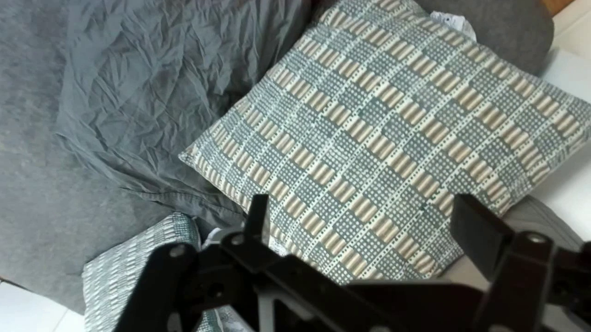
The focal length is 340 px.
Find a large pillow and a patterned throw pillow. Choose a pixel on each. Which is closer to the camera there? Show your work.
Large pillow: at (169, 58), depth ≈ 57.5 cm
Patterned throw pillow: at (390, 120), depth ≈ 47.0 cm
Comparison: 47.0 < 57.5
Answer: patterned throw pillow
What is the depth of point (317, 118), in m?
0.506
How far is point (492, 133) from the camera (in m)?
0.444
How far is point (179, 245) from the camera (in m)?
0.108
